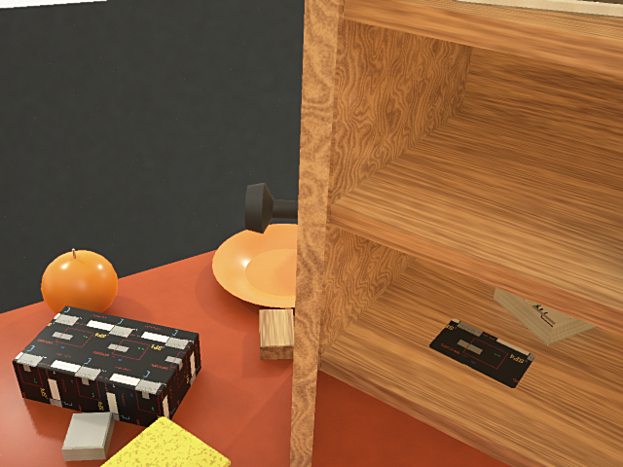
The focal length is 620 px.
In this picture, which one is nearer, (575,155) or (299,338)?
(299,338)

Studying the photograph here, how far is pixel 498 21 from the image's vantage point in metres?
0.354

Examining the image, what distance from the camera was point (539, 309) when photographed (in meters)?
0.595

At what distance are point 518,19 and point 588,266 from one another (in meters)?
0.179

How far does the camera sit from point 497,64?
2.069 ft

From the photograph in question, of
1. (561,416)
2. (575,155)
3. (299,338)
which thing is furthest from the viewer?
(575,155)

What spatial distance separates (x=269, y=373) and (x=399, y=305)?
6.08 inches

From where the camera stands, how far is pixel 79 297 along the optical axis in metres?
0.590

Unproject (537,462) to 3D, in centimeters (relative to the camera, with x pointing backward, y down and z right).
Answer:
(-47.8, 17.8, 17.6)

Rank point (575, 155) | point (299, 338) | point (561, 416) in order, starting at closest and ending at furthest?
point (299, 338) → point (561, 416) → point (575, 155)

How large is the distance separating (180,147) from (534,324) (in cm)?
209.2

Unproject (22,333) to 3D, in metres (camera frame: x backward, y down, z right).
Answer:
(-0.608, 0.096, -0.278)

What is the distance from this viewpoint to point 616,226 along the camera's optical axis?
0.476 meters

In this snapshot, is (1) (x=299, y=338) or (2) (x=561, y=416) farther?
(2) (x=561, y=416)

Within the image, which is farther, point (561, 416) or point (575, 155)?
point (575, 155)

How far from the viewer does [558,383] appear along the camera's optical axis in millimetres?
551

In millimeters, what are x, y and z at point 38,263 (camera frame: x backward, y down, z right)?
(-1807, 85, -782)

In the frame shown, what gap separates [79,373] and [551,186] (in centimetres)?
42.2

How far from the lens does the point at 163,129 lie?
2.649 metres

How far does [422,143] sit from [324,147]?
0.329m

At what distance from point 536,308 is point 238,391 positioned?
0.962ft

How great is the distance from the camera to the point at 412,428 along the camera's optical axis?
525 mm

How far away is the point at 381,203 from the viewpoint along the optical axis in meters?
0.491
